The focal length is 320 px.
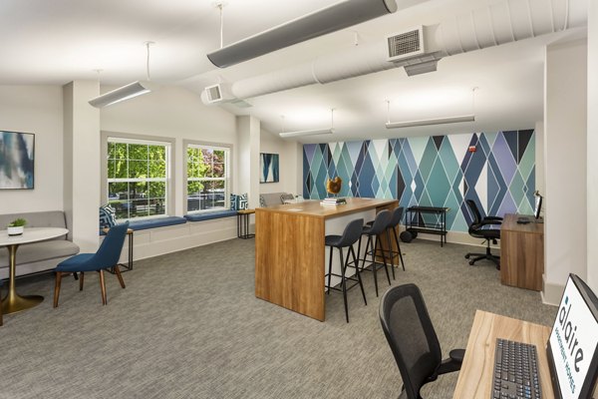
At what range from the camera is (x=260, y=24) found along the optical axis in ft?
10.3

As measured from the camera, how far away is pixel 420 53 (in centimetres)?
266

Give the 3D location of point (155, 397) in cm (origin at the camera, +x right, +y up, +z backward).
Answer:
(-95, -131, -211)

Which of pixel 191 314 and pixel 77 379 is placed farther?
pixel 191 314

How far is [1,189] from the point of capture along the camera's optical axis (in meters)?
4.29

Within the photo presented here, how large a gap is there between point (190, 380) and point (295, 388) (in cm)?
76

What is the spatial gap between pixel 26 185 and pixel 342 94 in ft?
16.1

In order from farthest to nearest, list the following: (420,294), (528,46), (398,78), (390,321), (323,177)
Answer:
(323,177)
(398,78)
(528,46)
(420,294)
(390,321)

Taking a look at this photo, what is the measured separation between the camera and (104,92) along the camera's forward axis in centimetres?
522

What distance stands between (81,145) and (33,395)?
3.59 m

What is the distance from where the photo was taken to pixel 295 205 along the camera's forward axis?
13.3 feet

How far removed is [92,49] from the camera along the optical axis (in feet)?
11.0

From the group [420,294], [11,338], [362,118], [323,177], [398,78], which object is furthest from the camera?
[323,177]

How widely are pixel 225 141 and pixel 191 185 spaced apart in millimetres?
1327

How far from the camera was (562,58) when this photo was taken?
11.3 feet

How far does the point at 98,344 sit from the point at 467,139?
7153 millimetres

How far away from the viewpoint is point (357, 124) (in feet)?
22.3

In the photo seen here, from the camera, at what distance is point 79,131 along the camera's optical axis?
183 inches

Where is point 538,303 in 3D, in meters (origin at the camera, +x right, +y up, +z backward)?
(2.72, -1.18, -3.62)

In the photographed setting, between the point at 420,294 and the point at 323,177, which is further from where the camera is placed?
the point at 323,177

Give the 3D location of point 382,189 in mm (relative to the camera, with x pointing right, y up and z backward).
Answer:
(2090, 263, -8023)

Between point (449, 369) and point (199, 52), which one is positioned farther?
point (199, 52)

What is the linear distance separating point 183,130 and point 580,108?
6.18 meters
